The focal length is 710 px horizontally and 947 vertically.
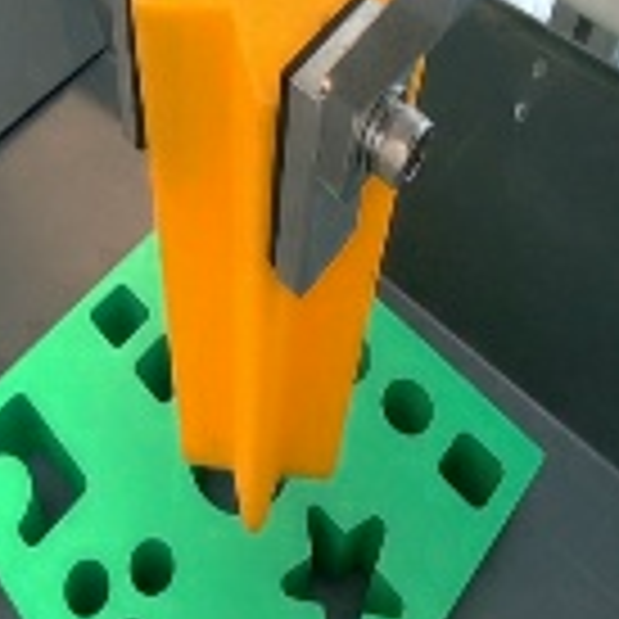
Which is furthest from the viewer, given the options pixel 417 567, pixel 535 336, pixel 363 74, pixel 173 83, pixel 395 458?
pixel 535 336

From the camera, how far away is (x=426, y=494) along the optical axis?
1.193ft

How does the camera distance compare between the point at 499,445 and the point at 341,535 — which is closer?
the point at 341,535

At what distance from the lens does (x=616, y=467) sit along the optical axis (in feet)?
1.44

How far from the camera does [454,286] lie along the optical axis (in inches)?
17.95

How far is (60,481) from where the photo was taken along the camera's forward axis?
1.271 ft

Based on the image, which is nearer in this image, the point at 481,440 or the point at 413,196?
the point at 481,440

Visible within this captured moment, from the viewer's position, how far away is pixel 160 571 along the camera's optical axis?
351 millimetres

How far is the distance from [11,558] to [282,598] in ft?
0.43

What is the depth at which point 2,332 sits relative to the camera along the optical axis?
43.6 cm

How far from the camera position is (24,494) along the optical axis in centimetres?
33.8

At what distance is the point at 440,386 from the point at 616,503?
121 millimetres

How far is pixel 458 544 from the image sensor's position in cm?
35.3

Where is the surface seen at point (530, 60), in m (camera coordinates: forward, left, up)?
(0.367, -0.107, 0.091)

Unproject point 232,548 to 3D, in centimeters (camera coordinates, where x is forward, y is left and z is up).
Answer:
(33.9, 3.7, -8.7)

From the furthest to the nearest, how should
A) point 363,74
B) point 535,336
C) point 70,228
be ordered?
point 70,228 → point 535,336 → point 363,74

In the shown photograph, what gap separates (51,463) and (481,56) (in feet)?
0.95

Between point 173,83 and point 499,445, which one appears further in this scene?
point 499,445

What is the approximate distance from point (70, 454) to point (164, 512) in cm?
5.6

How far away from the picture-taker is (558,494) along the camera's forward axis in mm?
427

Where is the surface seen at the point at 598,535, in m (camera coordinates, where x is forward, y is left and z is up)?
(0.419, -0.158, -0.094)

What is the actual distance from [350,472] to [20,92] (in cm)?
34.9

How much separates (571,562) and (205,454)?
267mm
